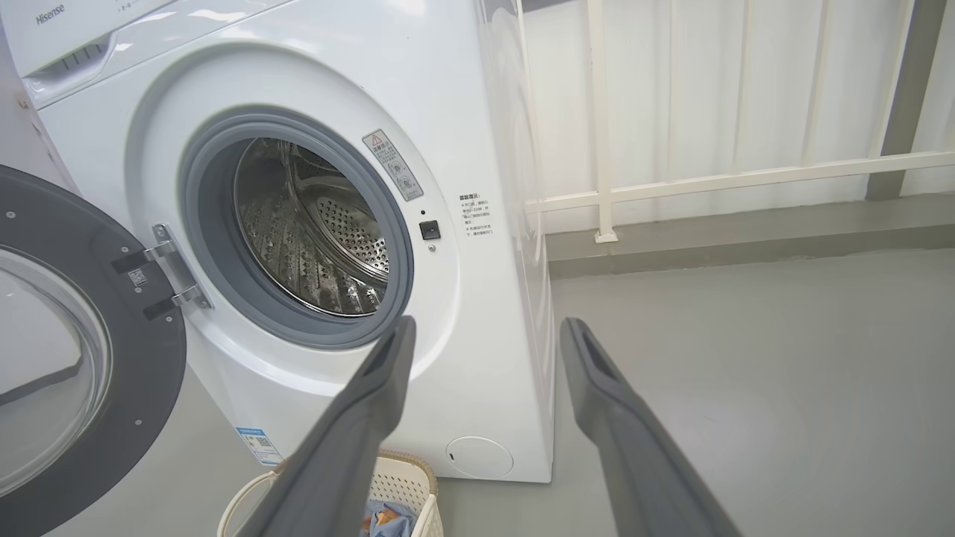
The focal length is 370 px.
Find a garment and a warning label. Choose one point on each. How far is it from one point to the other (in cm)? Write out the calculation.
Garment: at (386, 517), depth ≈ 51.4 cm
Warning label: at (376, 140), depth ≈ 37.7 cm
Gap across the image ≈ 48.8 cm
Depth gap = 51.4 - 37.7 = 13.7 cm
Distance = √(gap across the image² + depth gap²) = √(48.8² + 13.7²) = 50.7 cm
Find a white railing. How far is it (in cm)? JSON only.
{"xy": [605, 196], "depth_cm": 111.4}
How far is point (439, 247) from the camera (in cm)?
42.1
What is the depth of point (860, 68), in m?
0.864
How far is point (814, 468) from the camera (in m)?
0.507
